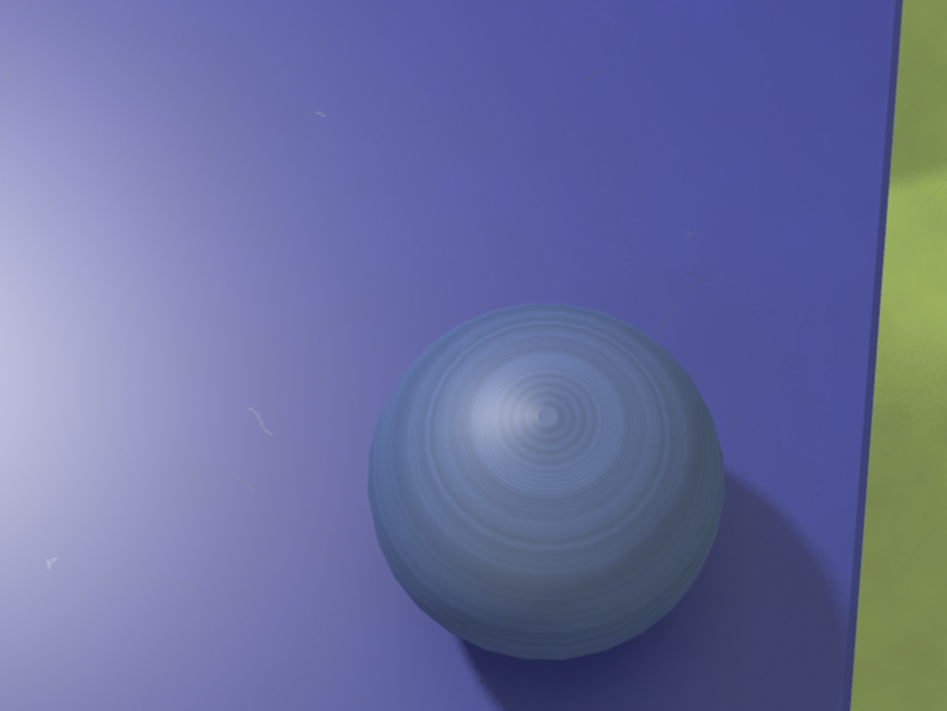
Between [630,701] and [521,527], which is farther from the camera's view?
[630,701]

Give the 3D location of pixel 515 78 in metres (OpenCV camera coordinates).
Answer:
(0.009, -0.063, 0.425)

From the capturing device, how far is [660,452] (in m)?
0.326

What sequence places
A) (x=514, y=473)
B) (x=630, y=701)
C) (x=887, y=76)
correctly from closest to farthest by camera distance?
(x=514, y=473)
(x=630, y=701)
(x=887, y=76)

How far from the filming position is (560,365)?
12.88 inches

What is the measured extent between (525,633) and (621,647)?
4.8cm

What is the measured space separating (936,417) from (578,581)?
91.4 centimetres

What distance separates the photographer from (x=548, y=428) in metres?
0.321

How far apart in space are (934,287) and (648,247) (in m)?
0.863

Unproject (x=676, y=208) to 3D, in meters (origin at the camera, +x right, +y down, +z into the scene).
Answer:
(0.044, -0.032, 0.411)

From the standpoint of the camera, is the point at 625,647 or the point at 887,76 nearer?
the point at 625,647

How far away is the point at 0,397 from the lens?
1.305 ft

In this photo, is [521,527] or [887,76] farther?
[887,76]

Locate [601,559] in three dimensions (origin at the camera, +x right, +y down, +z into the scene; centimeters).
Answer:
(2.2, 3.5, 32.2)

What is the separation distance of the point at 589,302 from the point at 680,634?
0.075 m

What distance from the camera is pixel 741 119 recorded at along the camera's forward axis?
420 millimetres

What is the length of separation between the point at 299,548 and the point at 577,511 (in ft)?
0.276

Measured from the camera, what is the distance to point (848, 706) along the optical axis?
370 mm

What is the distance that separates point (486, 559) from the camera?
12.73 inches

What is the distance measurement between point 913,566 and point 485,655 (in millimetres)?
831

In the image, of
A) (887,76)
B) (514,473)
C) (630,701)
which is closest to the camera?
(514,473)

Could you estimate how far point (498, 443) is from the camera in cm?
32.1

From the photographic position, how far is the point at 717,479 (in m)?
0.339
